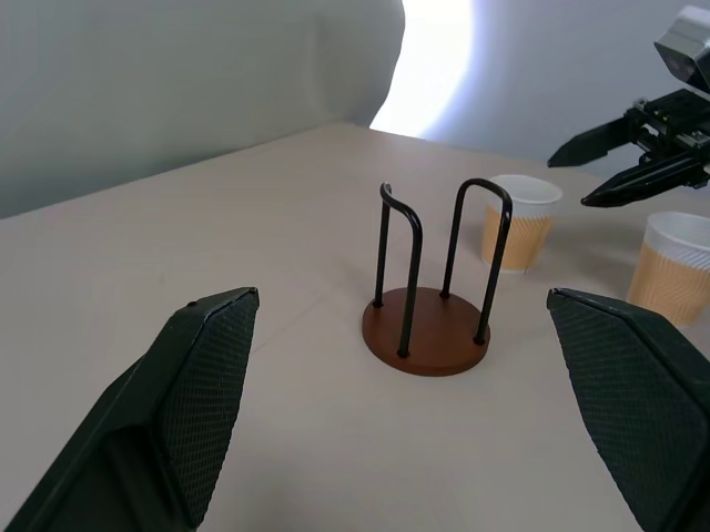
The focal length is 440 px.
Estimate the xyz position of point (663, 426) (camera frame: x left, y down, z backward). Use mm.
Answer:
(-47, 24, -66)

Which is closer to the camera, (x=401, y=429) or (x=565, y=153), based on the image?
(x=401, y=429)

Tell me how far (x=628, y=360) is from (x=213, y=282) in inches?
14.99

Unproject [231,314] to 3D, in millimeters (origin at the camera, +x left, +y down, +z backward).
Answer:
(24, 9, -86)

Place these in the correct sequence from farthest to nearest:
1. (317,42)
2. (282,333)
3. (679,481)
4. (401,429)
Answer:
(317,42)
(282,333)
(401,429)
(679,481)

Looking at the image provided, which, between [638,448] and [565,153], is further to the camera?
[565,153]

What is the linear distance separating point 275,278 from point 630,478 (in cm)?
36.3

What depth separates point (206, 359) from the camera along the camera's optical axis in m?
0.074

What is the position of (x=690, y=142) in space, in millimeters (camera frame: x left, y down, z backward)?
(-237, -89, -304)

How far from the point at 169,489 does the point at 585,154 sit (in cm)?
39.9

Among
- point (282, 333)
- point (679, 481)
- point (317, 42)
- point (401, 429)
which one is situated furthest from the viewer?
point (317, 42)

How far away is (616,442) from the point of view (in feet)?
0.254

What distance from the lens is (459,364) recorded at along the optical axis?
316 mm

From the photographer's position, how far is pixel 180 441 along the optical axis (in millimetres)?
65

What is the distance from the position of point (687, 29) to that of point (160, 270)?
1.505 ft

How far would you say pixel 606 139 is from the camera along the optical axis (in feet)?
1.198

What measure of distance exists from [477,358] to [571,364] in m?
0.238

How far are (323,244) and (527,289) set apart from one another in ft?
0.688

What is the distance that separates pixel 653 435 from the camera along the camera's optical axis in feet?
0.223

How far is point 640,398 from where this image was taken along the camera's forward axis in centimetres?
7.1

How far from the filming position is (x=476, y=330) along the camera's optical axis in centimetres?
34.7

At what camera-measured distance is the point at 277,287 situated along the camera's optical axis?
402 mm

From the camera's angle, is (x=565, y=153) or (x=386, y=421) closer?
(x=386, y=421)
